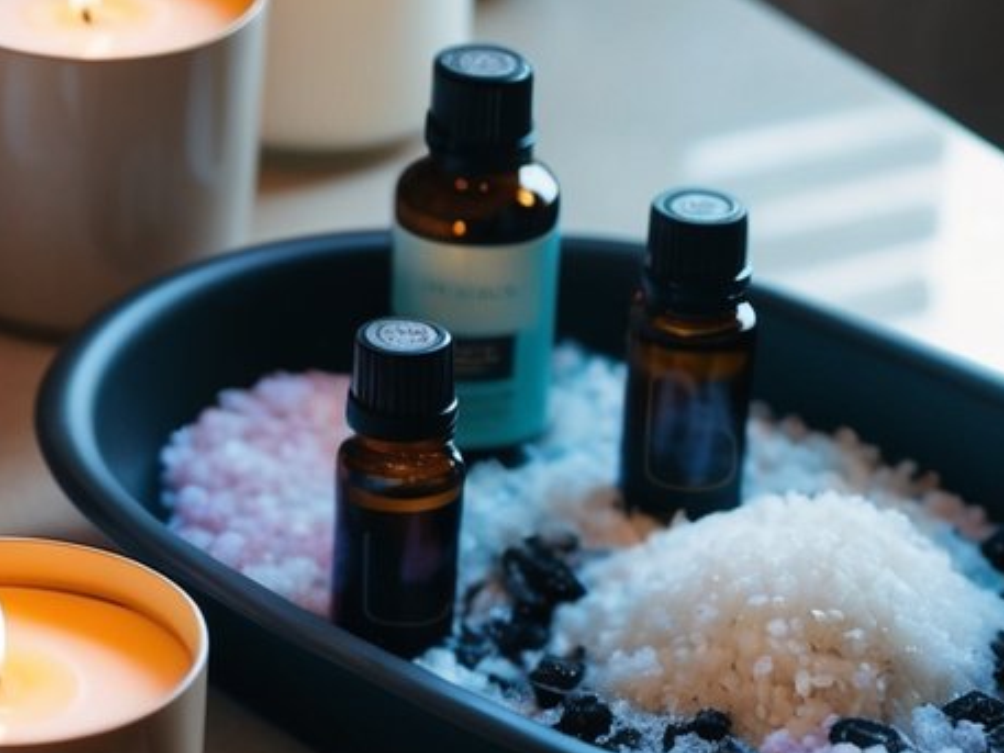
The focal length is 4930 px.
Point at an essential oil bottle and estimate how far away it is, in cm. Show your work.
Position in the image: (484, 244)
Endpoints: (473, 47), (499, 446)
Apparent span = √((499 - 473)² + (446 - 47)²) = 400 px
Physical span ≈ 8.5 cm
Depth = focal length × physical span / apparent span = 4930 × 8.5 / 400 = 104.8 cm
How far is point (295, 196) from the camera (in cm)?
118.3
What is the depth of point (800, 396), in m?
1.07
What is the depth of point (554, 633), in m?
0.99
